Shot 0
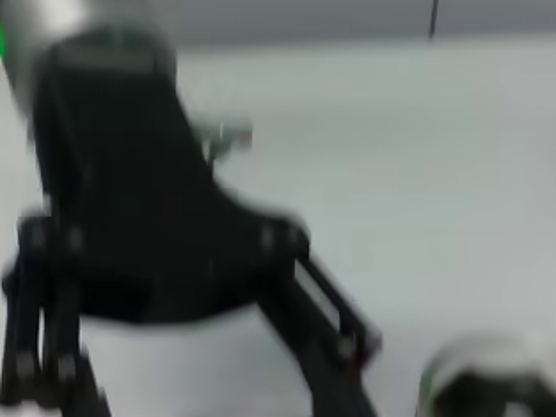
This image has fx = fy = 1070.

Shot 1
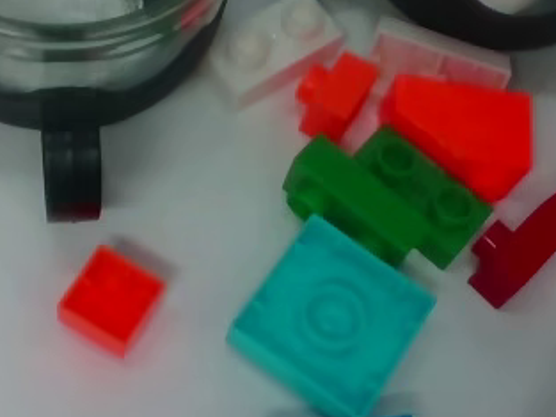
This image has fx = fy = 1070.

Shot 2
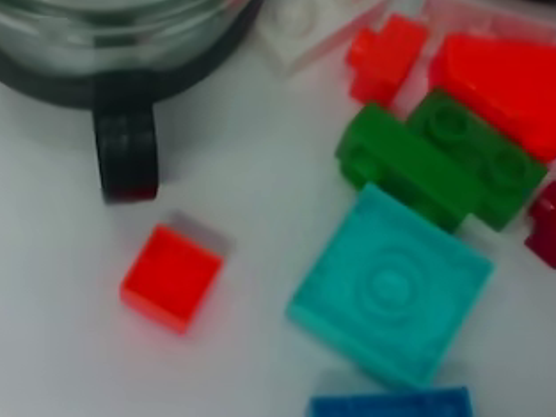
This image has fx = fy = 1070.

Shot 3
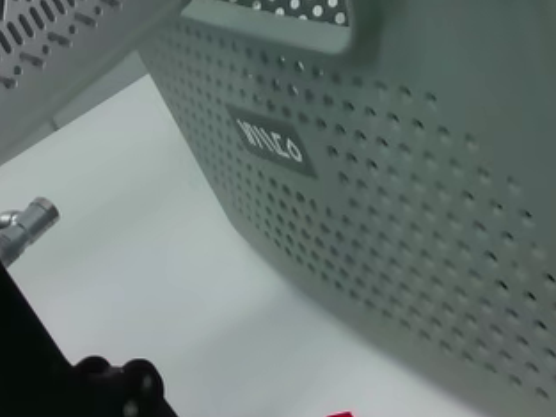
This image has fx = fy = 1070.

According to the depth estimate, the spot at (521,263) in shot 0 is twenty-two inches from the camera.
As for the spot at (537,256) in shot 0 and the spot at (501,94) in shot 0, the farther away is the spot at (501,94) in shot 0.
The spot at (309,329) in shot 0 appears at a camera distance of thirteen inches.
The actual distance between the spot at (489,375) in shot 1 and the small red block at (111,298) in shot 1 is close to three inches.
